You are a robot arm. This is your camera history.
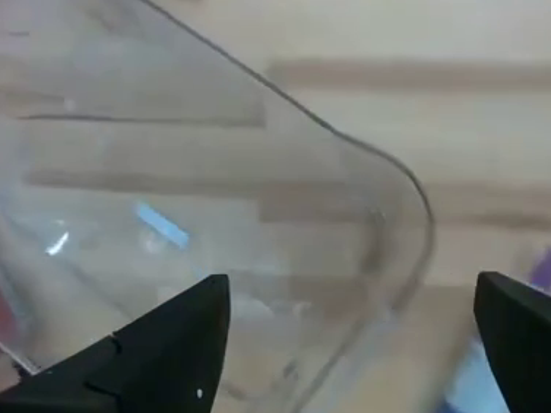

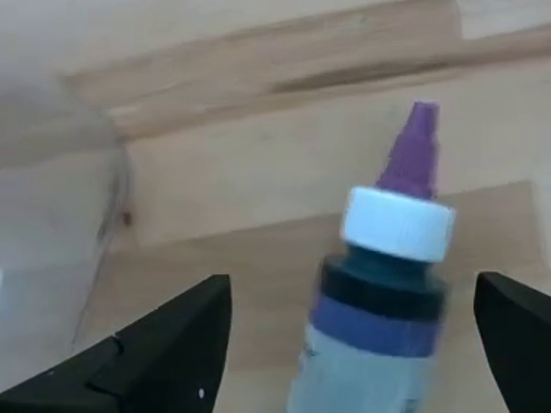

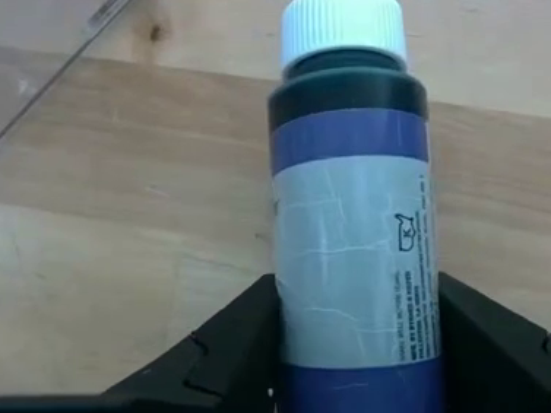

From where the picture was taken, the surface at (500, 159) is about 12.7 centimetres away.
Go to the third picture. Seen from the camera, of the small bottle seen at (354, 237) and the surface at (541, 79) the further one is the surface at (541, 79).
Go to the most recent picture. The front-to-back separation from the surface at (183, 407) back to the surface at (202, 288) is 8.7 centimetres.
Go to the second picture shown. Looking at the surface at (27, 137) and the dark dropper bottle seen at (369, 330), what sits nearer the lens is the dark dropper bottle seen at (369, 330).
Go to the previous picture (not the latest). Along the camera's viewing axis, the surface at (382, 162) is 15.1 centimetres out.
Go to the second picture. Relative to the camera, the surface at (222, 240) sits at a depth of 16.0 centimetres.
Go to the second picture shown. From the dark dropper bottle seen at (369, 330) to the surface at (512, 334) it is 2.9 centimetres.
